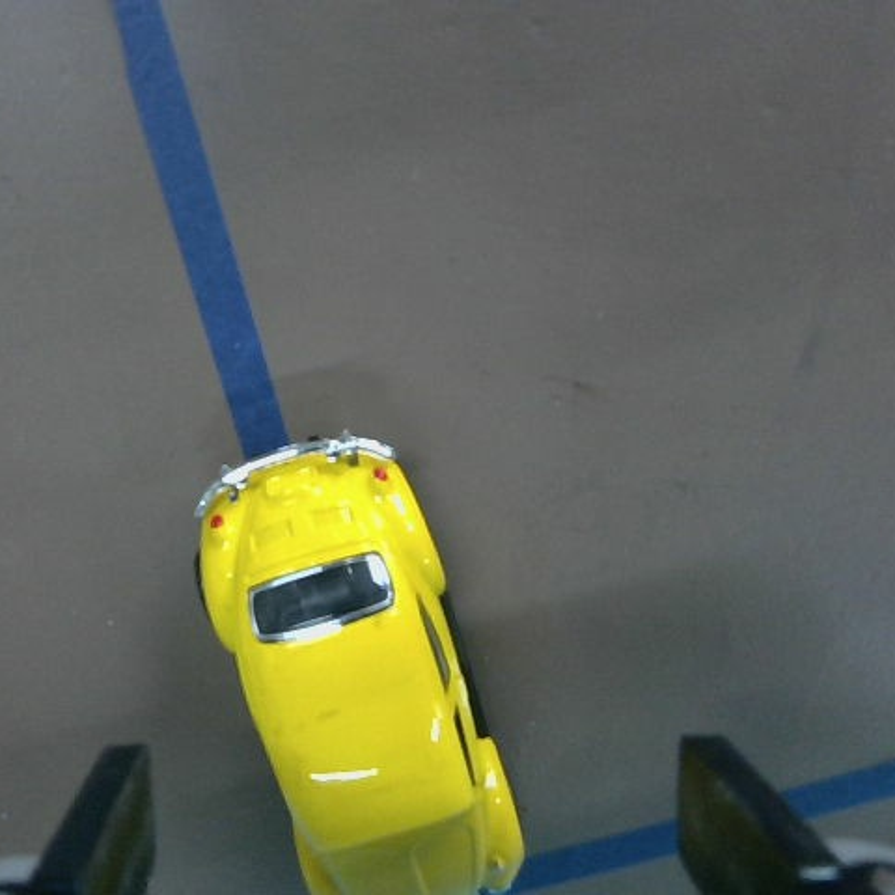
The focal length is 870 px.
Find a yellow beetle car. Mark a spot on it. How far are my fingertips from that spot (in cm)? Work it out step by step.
Where the fingertips would meet: at (408, 759), depth ≈ 16.0 cm
Yellow beetle car: at (317, 564), depth ≈ 15.3 cm
Forward = object depth - fingertip depth = 15.3 - 16.0 = -0.7 cm
Right of the fingertips ≈ -1.7 cm
Down from the fingertips ≈ -3.7 cm
Total distance = √(forward² + right² + down²) = √((-0.7)² + (-1.7)² + (-3.7)²) = 4.1 cm
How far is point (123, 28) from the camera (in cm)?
16.1
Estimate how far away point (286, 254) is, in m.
0.172
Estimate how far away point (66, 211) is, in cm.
16.9
